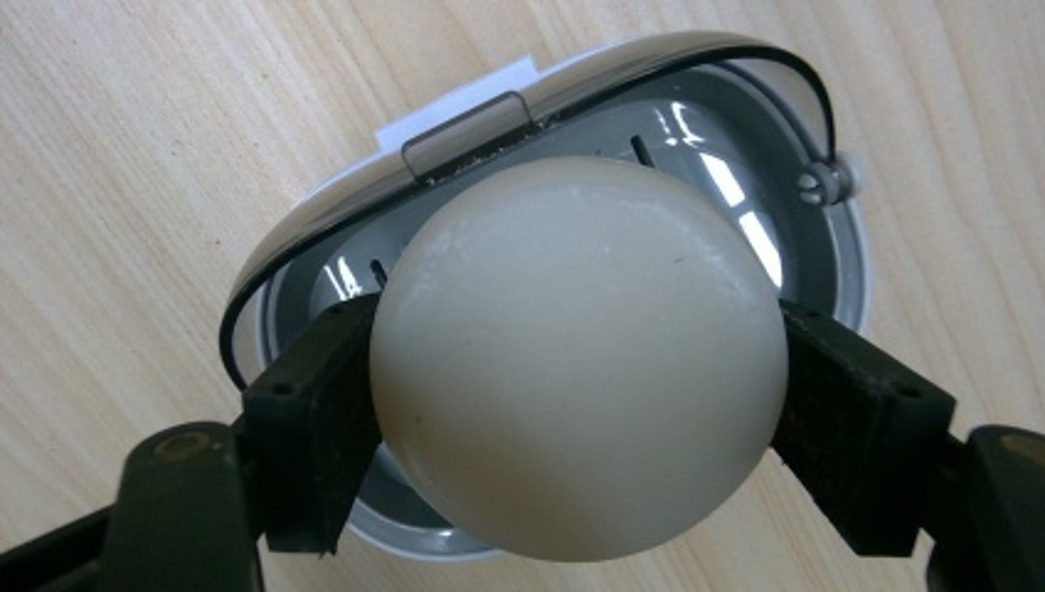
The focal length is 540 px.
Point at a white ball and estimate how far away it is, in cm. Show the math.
Location: (577, 346)
Endpoints: (370, 358), (784, 358)
Span in the image = 784 - 370 = 414 px
Actual span ≈ 6.3 cm
Depth = focal length · actual span / span in the image = 540 · 6.3 / 414 = 8.2 cm
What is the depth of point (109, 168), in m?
0.141
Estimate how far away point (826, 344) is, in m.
0.080
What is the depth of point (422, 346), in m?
0.078
